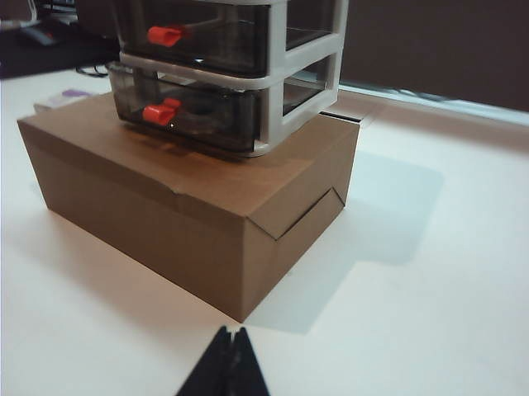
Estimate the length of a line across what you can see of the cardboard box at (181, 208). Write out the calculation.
True span: about 26.4 cm
Opposite edges: (43, 194), (329, 223)
Span in the image = sqrt((329 - 43)^2 + (223 - 194)^2) = 287 px
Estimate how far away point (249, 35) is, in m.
0.221
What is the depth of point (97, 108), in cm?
33.7
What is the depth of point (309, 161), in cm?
27.1
